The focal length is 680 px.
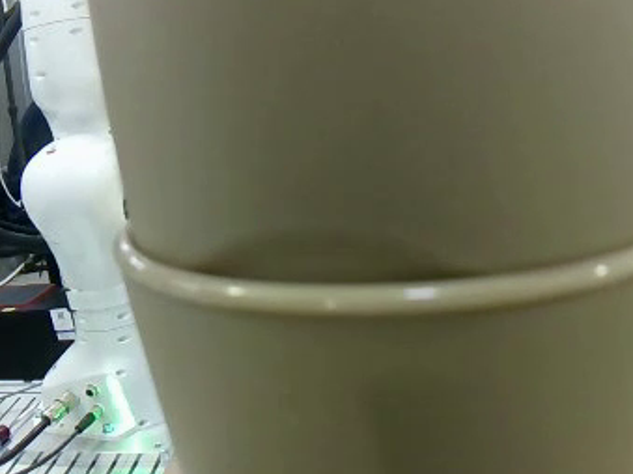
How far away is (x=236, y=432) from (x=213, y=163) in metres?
0.029

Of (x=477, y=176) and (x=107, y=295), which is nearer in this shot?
(x=477, y=176)

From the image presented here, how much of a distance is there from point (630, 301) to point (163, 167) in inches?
1.88

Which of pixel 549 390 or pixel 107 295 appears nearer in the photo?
pixel 549 390

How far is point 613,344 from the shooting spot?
0.061 metres

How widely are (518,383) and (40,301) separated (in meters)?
2.544

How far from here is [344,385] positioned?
0.061 metres

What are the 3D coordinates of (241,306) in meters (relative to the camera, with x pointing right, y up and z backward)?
(-0.007, -0.006, -0.061)

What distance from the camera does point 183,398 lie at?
0.237 feet

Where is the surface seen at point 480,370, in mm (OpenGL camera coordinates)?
(15, -12, -59)

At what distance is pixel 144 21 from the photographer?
0.060 metres

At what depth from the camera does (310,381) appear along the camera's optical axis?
6.2 centimetres

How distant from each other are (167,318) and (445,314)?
0.095ft

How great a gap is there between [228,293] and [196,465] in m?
0.027

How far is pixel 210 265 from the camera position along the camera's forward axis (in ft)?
0.212

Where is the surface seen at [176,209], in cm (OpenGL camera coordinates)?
(-1.4, 0.3, -6.5)

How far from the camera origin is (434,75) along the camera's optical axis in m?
0.053

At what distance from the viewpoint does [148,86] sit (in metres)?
0.062

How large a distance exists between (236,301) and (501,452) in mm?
30

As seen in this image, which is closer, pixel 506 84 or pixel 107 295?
pixel 506 84

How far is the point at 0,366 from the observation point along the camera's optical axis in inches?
91.65
